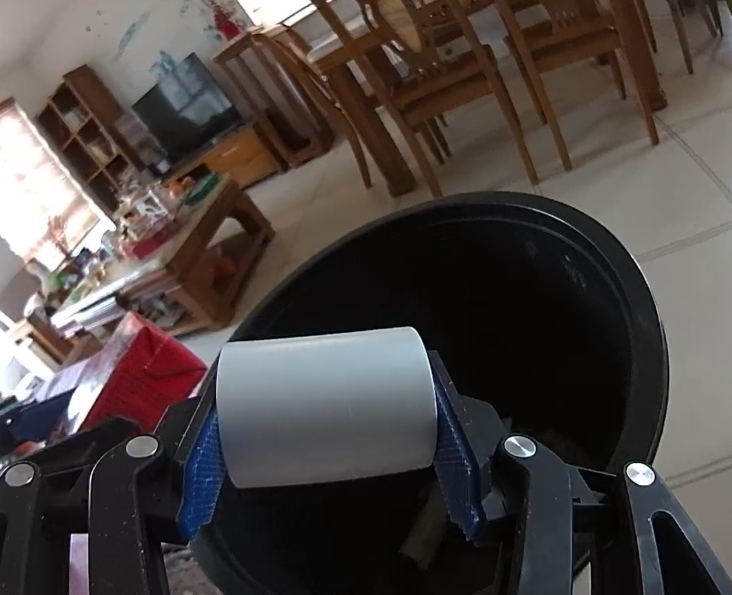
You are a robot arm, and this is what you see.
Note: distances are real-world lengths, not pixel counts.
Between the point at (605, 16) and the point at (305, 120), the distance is 2.40 meters.
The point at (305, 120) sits 3.05 meters from the camera.
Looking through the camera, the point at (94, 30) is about 2.90 meters away.
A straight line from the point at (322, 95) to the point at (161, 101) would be 2.11 meters long.
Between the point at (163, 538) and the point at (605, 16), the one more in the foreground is the point at (163, 538).
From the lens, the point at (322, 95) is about 1.90 meters away.
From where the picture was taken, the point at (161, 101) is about 3.14 meters away.
